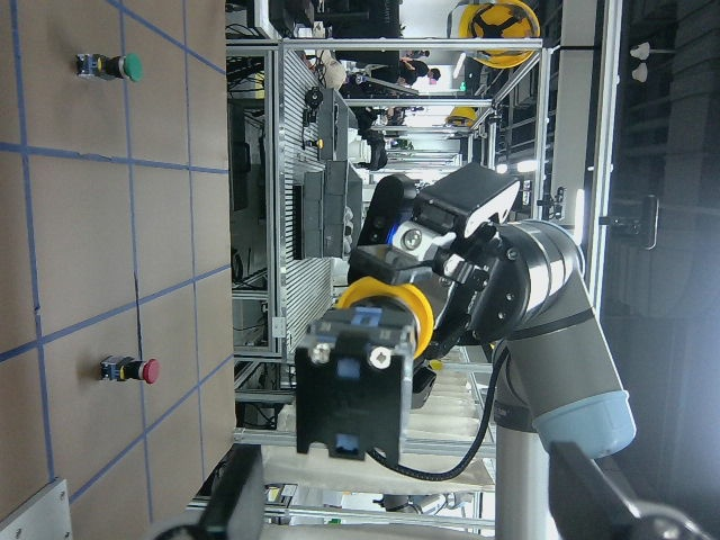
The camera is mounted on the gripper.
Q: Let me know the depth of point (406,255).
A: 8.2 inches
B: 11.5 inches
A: B
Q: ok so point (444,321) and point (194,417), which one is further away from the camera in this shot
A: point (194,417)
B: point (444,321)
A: A
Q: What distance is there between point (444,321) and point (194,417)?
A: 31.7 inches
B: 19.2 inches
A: A
